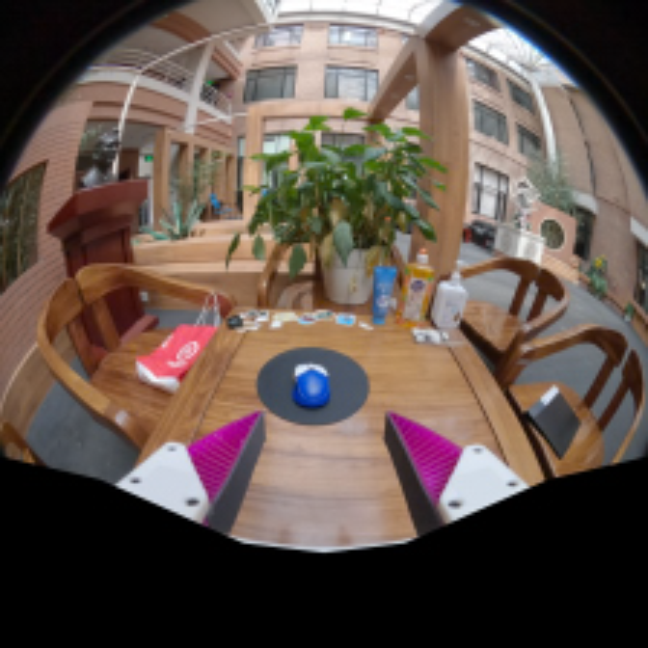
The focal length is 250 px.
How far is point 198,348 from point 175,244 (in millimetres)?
1908

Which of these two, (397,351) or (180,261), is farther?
(180,261)

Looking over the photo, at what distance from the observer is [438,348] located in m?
0.595

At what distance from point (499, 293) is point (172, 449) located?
11.994ft

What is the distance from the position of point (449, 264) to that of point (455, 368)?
4.588ft

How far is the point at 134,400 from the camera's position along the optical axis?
21.99 inches

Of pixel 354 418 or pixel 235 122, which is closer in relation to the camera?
pixel 354 418

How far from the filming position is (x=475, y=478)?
71mm

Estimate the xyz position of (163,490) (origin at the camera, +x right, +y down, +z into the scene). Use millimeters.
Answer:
(-59, 61, 62)

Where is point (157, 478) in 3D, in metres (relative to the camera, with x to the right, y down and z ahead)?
(-0.066, 0.061, 0.067)

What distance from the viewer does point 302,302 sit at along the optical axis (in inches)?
46.50

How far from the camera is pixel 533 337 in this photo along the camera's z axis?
77.5cm

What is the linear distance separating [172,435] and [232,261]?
1762mm

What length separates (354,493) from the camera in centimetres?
28.1

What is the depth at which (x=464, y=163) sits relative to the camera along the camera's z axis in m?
1.270

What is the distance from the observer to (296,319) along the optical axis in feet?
2.252

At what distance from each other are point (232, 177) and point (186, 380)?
26.293 ft

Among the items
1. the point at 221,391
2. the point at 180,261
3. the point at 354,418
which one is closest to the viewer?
the point at 354,418

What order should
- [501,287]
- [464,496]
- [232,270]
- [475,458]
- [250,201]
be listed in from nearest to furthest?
[464,496] < [475,458] < [232,270] < [501,287] < [250,201]

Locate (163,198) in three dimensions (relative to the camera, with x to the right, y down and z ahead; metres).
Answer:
(-3.490, -2.711, 4.137)

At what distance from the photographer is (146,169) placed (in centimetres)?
495.9

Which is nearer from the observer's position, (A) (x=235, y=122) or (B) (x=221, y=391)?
(B) (x=221, y=391)

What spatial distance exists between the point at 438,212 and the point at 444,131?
629 millimetres
